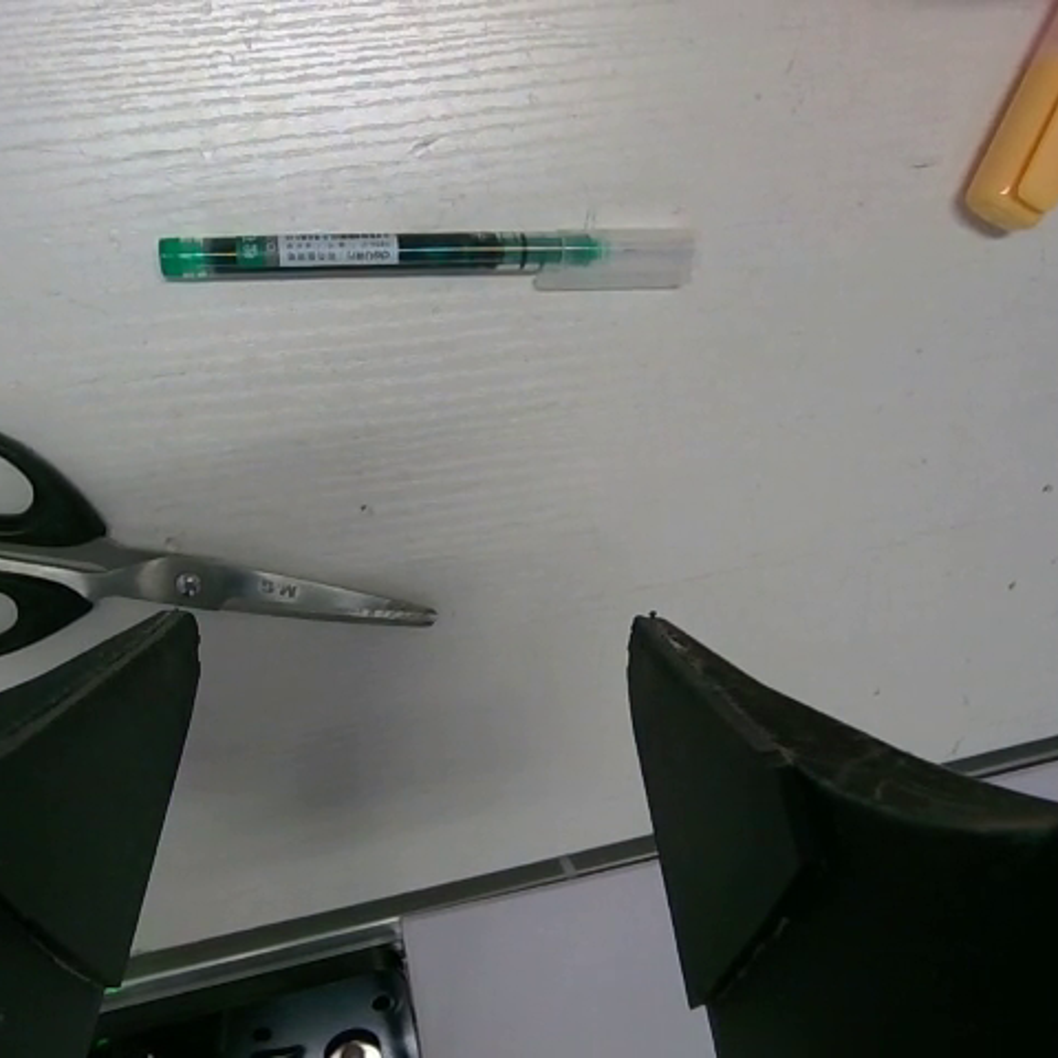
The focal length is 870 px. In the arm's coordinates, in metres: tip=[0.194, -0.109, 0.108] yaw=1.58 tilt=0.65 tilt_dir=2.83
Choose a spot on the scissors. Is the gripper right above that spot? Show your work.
Scissors: at (47, 556)
Spot straight below the gripper: (341, 503)
Offset right in the picture ≈ -0.078 m
Offset up in the picture ≈ -0.008 m
Picture right, in the arm's axes = (cos(yaw), sin(yaw)) = (cos(1.58), sin(1.58)) = (-0.009, 1.000)
Picture up, in the arm's axes = (-sin(yaw), cos(yaw)) = (-1.000, -0.009)
Move = offset right · picture right + offset up · picture up = -0.078 · (-0.009, 1.000) + (-0.008) · (-1.000, -0.009) = (0.009, -0.078) m
Target = tip + move = (0.194, -0.109) + (0.009, -0.078) = (0.203, -0.187) m
Length of the move = √(0.009² + (-0.078)²) = 0.079 m
Lined up (within 0.02 m)? 0.079 ≥ 0.02, so no
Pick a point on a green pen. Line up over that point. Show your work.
Green pen: at (649, 258)
Spot straight below the gripper: (341, 503)
Offset right in the picture ≈ 0.085 m
Offset up in the picture ≈ 0.066 m
Picture right, in the arm's axes = (cos(yaw), sin(yaw)) = (cos(1.58), sin(1.58)) = (-0.009, 1.000)
Picture up, in the arm's axes = (-sin(yaw), cos(yaw)) = (-1.000, -0.009)
Move = offset right · picture right + offset up · picture up = 0.085 · (-0.009, 1.000) + 0.066 · (-1.000, -0.009) = (-0.067, 0.084) m
Target = tip + move = (0.194, -0.109) + (-0.067, 0.084) = (0.127, -0.025) m
Length of the move = √((-0.067)² + 0.084²) = 0.107 m
Already lined up (within 0.02 m)? 0.107 ≥ 0.02, so no
